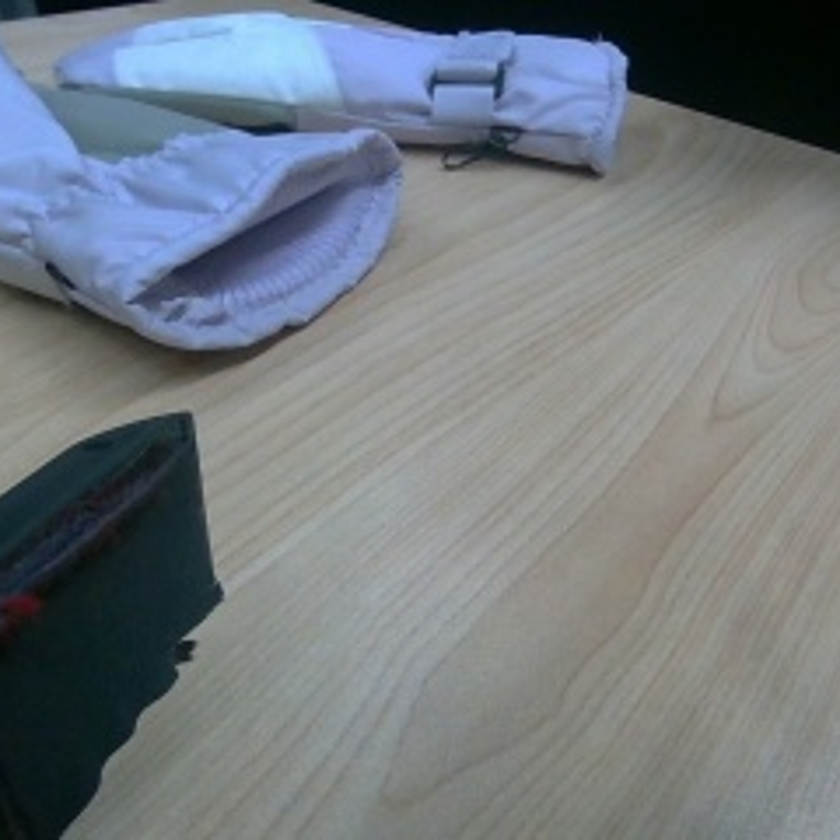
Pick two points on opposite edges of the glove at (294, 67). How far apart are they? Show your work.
Real size ~ 22.9 cm
Edges: (92, 42), (620, 109)
Size in pixels = sqrt((620 - 92)**2 + (109 - 42)**2) = 532 px
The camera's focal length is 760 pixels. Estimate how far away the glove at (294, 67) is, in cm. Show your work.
Depth = focal length * real size / size in pixels = 760 * 22.9 / 532 = 32.7 cm
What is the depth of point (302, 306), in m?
0.221
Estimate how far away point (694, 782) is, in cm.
12.8
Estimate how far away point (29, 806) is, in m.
0.060
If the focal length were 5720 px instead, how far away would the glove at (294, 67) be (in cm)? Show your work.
Depth = focal length * real size / size in pixels = 5720 * 22.9 / 532 = 246.2 cm
